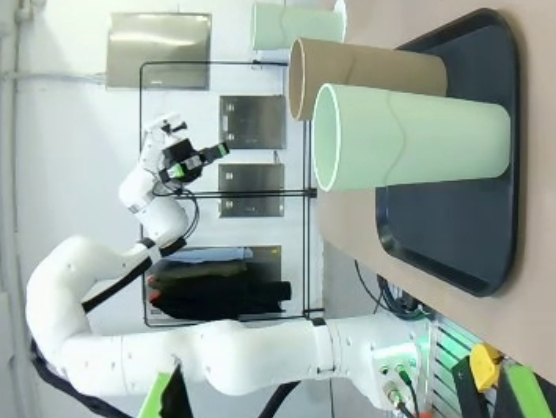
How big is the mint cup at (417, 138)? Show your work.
Actual span ≈ 17.1 cm
Edges: (313, 138), (511, 138)
Apparent span = 511 − 313 = 198 px
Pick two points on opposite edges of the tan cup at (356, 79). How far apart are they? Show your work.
Actual span ≈ 16.8 cm
Edges: (289, 79), (446, 79)
Apparent span = 446 − 289 = 157 px
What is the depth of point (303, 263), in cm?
435.6
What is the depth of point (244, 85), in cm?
427.6
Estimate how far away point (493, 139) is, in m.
0.460
